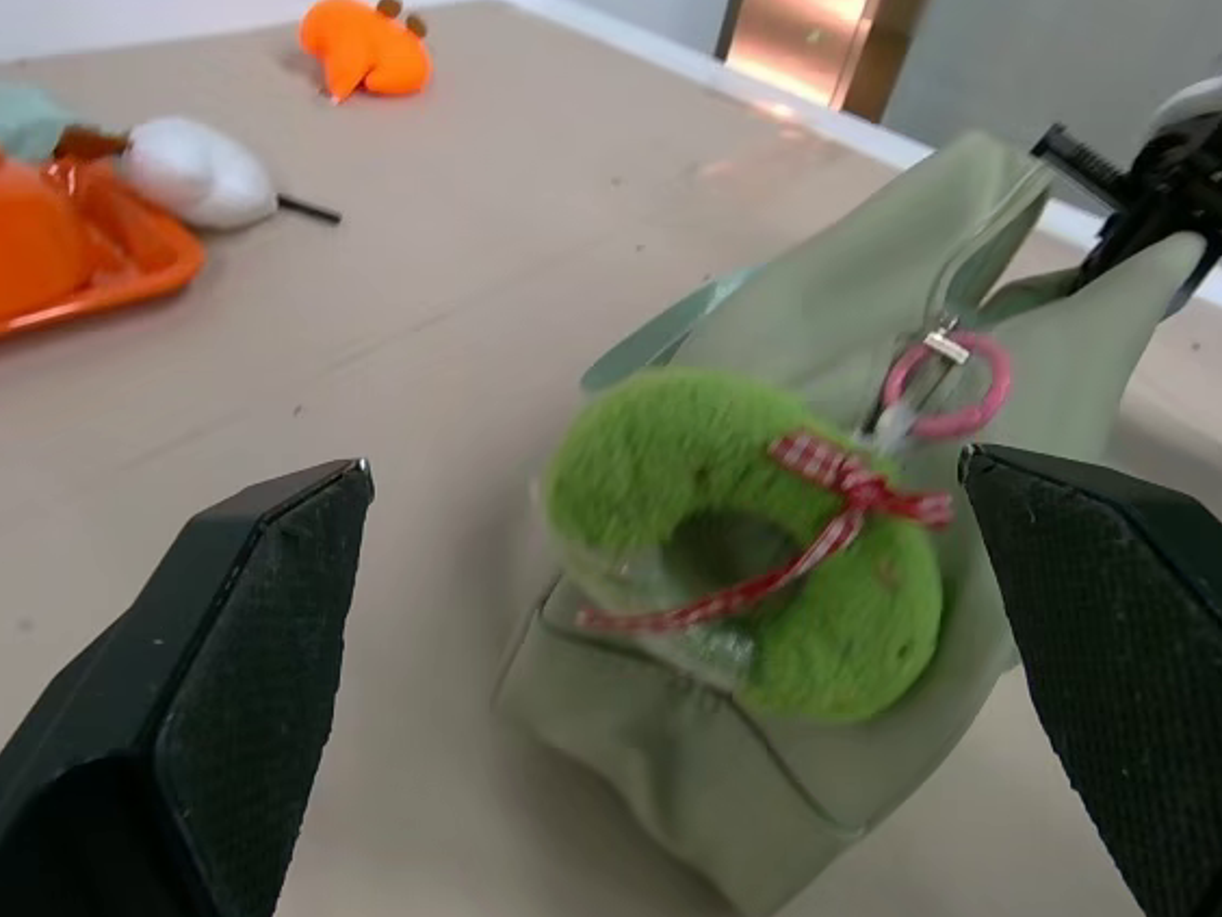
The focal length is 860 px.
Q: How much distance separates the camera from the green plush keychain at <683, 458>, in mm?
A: Measured from the camera, the green plush keychain at <683, 458> is 153 mm away.
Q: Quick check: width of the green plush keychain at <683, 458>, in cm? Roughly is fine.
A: For the green plush keychain at <683, 458>, the width is 5 cm.
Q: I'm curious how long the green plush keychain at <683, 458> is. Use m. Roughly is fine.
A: The span of the green plush keychain at <683, 458> along its longest direction is 0.08 m.
